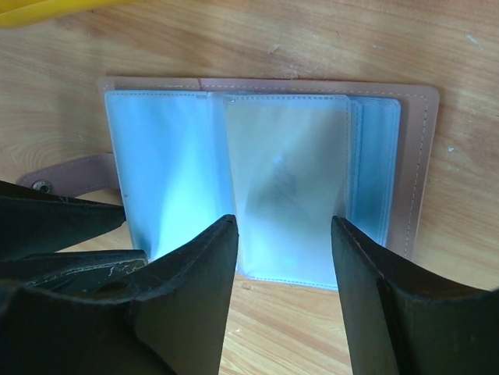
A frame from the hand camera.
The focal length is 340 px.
**Tell me how far the end effector's fingertips are from the yellow bin at (10, 17). Answer in cm. Number only.**
14.0

